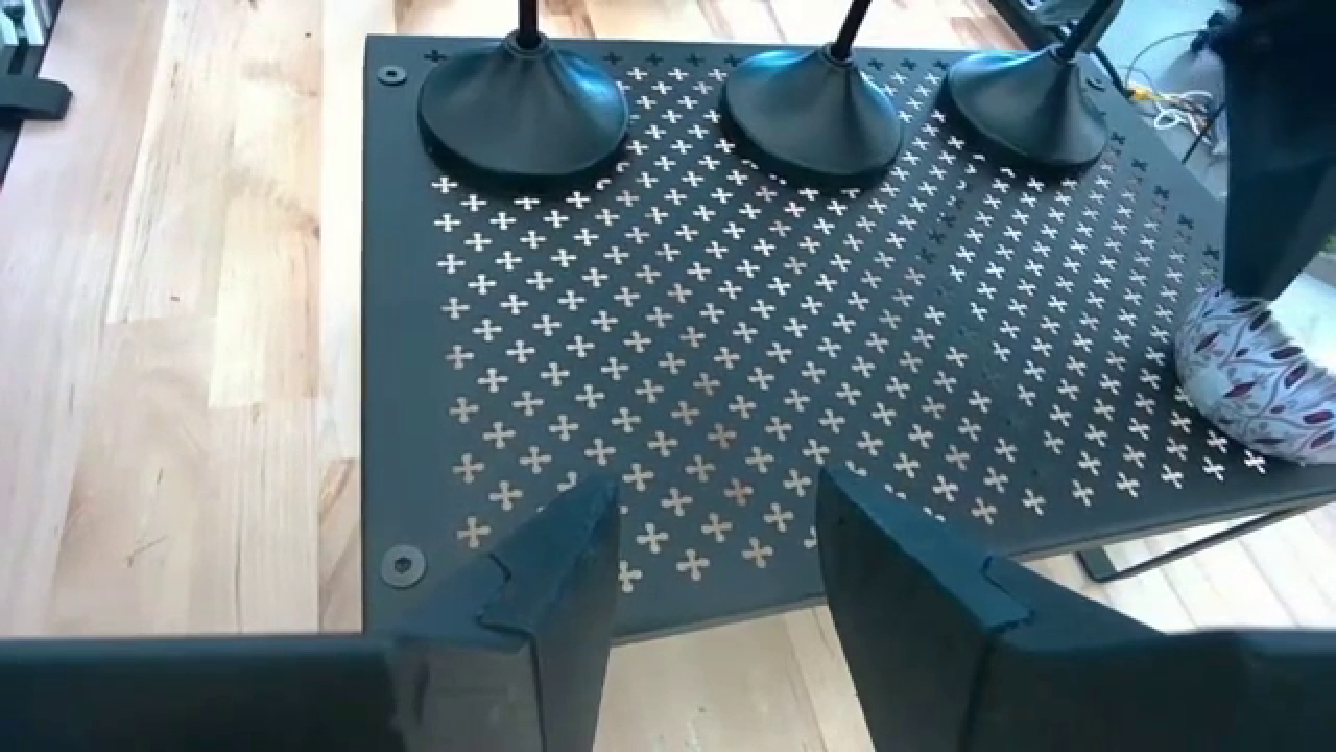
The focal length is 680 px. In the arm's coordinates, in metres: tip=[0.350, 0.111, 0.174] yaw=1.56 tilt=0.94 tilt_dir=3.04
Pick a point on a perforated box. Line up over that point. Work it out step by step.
Perforated box: at (838, 358)
Spot straight below the gripper: (677, 589)
Gap right in the picture ≈ 0.048 m
Gap up in the picture ≈ 0.069 m
Picture right, in the arm's axes = (cos(yaw), sin(yaw)) = (cos(1.56), sin(1.56)) = (0.011, 1.000)
Picture up, in the arm's axes = (-sin(yaw), cos(yaw)) = (-1.000, 0.011)
Move = gap right × picture right + gap up × picture up = 0.048 × (0.011, 1.000) + 0.069 × (-1.000, 0.011) = (-0.068, 0.049) m
New position = tip + move = (0.350, 0.111) + (-0.068, 0.049) = (0.282, 0.160) m
Length of the move = √((-0.068)² + 0.049²) = 0.084 m
Lined up before the move (within 0.02 m)? 0.084 ≥ 0.02, so no
